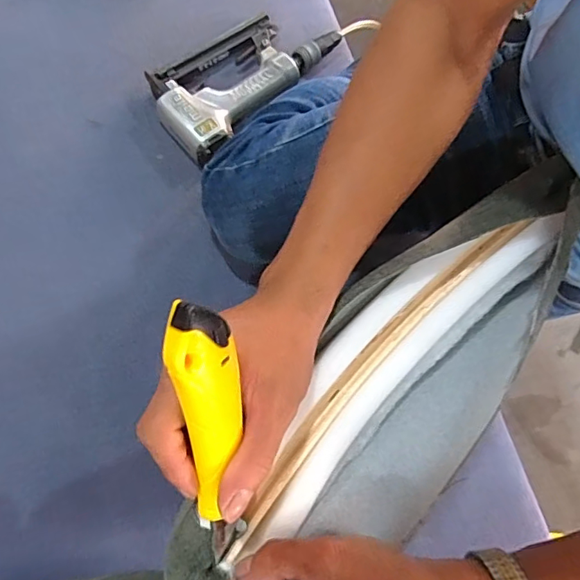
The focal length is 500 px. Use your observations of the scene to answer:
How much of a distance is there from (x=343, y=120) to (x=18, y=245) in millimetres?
373

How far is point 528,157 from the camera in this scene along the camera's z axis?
48.2cm

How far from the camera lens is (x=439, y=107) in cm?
31.6

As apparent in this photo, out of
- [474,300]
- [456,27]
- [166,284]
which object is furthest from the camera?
[166,284]

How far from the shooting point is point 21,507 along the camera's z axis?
0.443 metres

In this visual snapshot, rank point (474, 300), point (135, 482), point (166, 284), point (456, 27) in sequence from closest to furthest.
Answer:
1. point (456, 27)
2. point (474, 300)
3. point (135, 482)
4. point (166, 284)

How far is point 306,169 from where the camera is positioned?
45.5 cm

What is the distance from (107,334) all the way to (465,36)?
1.340 ft

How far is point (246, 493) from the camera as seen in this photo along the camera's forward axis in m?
0.252

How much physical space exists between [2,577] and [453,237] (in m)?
0.462

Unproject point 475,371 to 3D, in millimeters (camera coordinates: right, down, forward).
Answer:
(121, 53, 349)

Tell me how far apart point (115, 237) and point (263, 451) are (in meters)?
0.350

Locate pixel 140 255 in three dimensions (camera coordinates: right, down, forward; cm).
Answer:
(-16.5, -3.9, 52.6)

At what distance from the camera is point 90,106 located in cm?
56.8

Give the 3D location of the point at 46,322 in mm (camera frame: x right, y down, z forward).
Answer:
(-252, 32, 491)

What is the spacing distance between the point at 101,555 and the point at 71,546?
0.028 m

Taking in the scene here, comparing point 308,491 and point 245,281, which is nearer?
point 308,491

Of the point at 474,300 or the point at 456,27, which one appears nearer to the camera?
the point at 456,27

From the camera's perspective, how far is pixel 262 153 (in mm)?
459

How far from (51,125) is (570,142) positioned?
522mm

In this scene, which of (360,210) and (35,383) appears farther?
(35,383)

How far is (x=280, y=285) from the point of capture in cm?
30.2

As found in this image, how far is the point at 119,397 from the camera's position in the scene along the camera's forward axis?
19.23 inches
